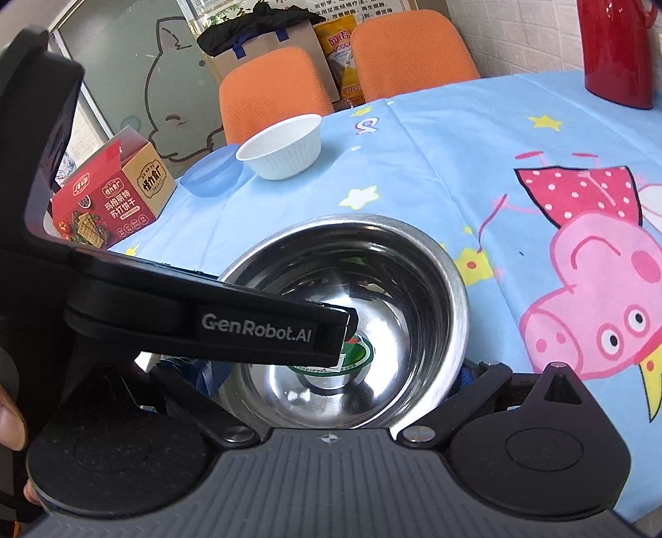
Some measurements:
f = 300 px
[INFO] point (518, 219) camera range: 19 centimetres.
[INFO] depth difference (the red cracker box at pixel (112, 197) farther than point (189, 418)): 34 centimetres.
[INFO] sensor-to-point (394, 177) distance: 28 centimetres.
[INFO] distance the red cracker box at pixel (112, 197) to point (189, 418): 50 centimetres.
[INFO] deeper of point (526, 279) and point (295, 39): Point (295, 39).
